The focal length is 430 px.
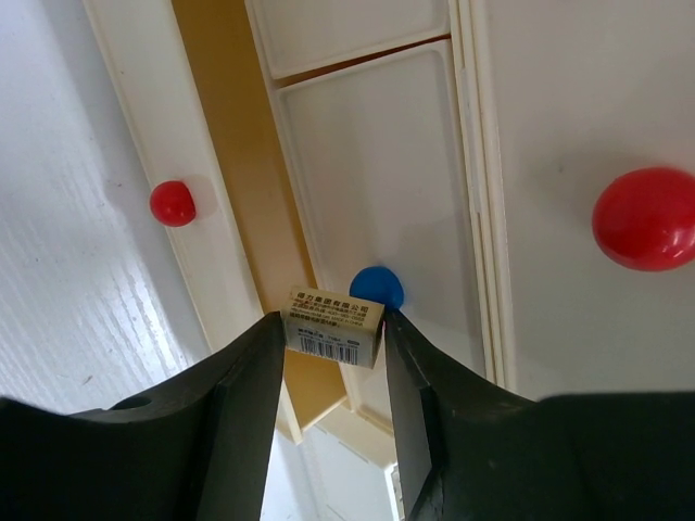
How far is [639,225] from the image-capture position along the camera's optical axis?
0.077 meters

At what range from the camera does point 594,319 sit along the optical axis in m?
0.100

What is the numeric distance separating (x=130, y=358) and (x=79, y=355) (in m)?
0.023

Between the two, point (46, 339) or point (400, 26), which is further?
point (46, 339)

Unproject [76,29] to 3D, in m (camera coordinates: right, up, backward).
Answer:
(-0.114, 0.097, -0.176)

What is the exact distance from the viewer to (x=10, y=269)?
0.175m

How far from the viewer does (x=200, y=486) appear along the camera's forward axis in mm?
63

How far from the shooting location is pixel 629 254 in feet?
0.263

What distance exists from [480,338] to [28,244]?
183 millimetres

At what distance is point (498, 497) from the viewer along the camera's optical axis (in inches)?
1.69

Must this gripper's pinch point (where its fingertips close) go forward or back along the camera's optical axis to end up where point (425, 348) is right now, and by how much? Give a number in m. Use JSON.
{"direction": "back", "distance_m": 0.044}

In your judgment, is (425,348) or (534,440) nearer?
(534,440)

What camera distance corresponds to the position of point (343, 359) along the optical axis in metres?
0.142

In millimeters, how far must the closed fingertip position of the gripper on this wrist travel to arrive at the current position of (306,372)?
54

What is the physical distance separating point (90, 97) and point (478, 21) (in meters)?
0.169

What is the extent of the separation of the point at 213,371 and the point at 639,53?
10.1 cm

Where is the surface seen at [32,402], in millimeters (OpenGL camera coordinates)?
(-140, -61, -187)

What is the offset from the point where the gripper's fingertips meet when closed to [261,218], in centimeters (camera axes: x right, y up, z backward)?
(-2.8, 3.6, -1.2)

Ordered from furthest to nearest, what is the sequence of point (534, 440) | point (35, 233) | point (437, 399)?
1. point (35, 233)
2. point (437, 399)
3. point (534, 440)

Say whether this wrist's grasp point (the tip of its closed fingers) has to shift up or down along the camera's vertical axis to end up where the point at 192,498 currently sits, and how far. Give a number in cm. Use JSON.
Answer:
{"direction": "down", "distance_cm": 1.7}

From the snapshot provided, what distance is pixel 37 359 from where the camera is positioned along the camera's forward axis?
0.186 m

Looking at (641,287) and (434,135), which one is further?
(434,135)

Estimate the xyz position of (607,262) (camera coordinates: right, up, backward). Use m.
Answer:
(0.056, 0.000, -0.093)

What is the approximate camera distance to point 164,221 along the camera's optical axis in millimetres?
176

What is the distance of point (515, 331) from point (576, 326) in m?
0.018

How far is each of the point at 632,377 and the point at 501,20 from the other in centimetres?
8.5

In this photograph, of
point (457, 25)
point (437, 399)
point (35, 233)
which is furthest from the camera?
point (35, 233)
